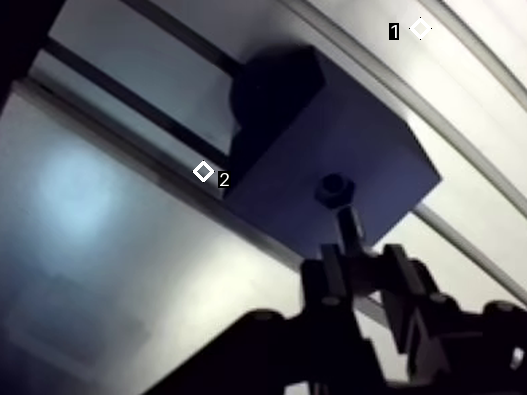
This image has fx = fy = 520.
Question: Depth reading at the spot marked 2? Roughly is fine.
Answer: About 12 inches

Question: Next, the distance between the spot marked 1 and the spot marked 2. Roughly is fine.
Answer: About 6 inches

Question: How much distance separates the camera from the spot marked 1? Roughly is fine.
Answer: About 10 inches

